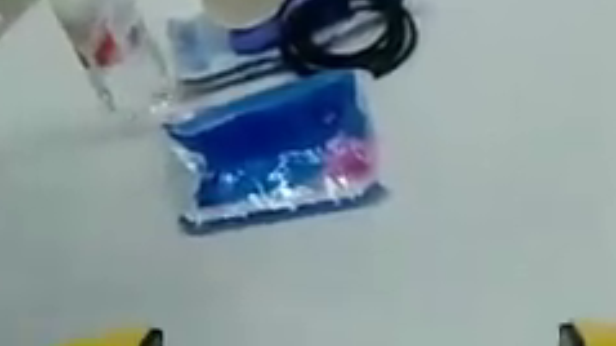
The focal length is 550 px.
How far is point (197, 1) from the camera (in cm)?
46.1
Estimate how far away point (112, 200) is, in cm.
31.6
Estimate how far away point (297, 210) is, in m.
0.287
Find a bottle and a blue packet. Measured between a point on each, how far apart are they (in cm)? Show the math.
Bottle: at (127, 73), depth ≈ 37.5 cm
Blue packet: at (287, 151), depth ≈ 31.4 cm
Difference across the image ≈ 13.7 cm
Depth difference = 37.5 − 31.4 = 6.1 cm
Straight-line distance = √(difference across the image² + depth difference²) = √(13.7² + 6.1²) = 15.0 cm
